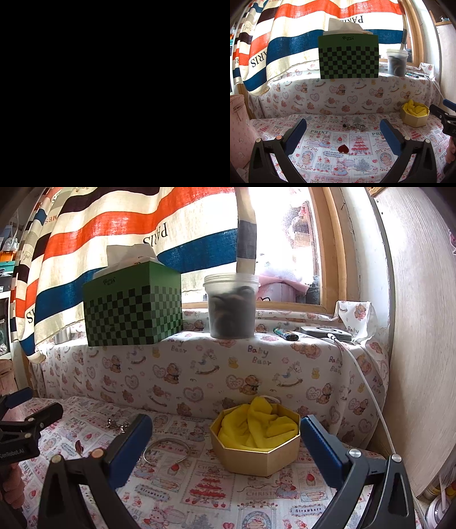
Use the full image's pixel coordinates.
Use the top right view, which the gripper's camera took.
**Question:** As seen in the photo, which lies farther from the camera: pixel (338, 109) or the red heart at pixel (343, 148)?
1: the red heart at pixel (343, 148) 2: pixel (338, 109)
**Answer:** 2

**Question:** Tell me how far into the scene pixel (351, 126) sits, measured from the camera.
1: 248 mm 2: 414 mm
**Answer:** 1

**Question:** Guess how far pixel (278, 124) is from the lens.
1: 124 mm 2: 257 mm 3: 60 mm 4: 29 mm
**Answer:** 2

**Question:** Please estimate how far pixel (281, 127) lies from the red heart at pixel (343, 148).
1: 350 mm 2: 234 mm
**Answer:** 2

